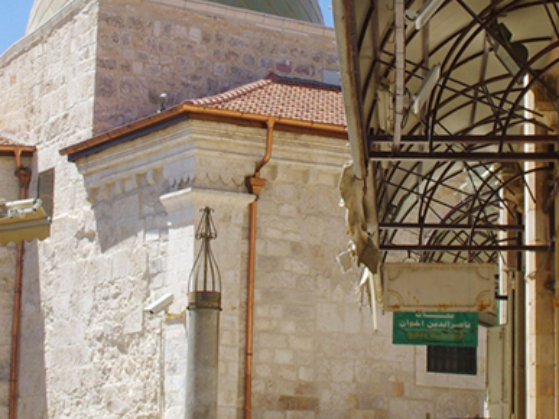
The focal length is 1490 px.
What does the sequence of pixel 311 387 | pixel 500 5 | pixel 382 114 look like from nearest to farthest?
1. pixel 500 5
2. pixel 382 114
3. pixel 311 387

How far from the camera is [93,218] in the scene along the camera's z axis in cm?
2452

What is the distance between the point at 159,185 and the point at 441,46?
1366cm

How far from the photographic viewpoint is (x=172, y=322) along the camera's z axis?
22075 millimetres

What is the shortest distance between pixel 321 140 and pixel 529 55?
11.8m

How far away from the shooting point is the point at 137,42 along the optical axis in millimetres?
25808

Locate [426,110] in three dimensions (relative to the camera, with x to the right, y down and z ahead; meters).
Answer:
(1.09, -0.73, 11.00)

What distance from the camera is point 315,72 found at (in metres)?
27.8

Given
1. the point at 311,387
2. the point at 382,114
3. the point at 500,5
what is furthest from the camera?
the point at 311,387

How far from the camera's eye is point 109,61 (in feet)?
83.4

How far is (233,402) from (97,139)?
5022 mm

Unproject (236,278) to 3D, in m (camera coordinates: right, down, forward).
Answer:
(-0.64, 1.01, 22.22)

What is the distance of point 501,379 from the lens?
16.6 m

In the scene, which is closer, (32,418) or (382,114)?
(382,114)

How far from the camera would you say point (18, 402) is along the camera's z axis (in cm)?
2574

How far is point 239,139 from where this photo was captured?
2249 centimetres

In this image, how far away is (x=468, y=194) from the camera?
1518 centimetres

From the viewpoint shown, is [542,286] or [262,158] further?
[262,158]

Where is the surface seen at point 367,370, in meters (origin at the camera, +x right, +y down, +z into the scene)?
(1.36, 2.47, 23.02)

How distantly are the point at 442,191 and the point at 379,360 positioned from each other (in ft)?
9.14

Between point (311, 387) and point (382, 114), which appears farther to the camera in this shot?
point (311, 387)

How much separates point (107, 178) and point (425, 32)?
49.1 feet

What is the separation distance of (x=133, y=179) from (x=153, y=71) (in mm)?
3085
